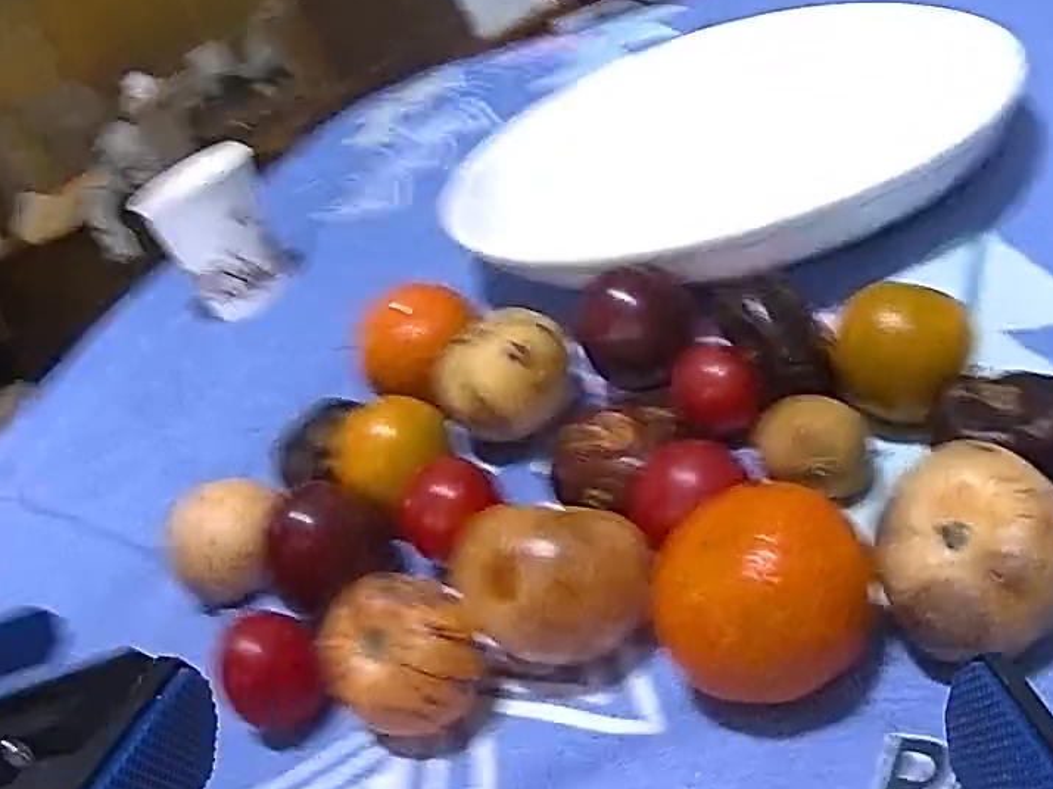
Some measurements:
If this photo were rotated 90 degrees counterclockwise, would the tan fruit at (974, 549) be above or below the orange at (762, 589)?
above
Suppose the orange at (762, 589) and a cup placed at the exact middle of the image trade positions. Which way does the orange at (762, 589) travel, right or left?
left
